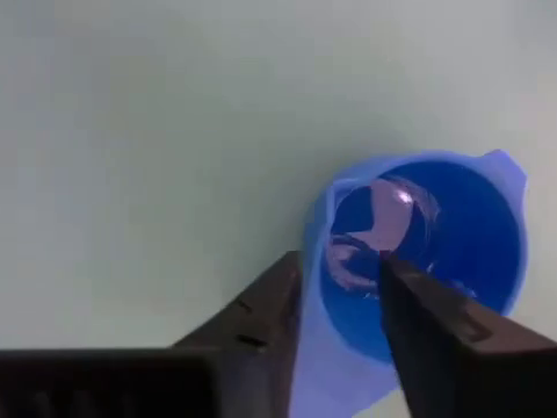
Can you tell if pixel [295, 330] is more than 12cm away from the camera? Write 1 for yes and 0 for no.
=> 0
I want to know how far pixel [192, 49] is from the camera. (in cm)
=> 15.1cm
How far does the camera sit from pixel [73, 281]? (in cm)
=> 16.1cm
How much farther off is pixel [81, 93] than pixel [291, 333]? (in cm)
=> 6.6cm
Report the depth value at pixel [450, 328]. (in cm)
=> 6.2cm
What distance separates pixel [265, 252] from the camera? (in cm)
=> 16.6cm
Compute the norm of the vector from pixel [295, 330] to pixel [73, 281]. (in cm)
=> 11.3cm
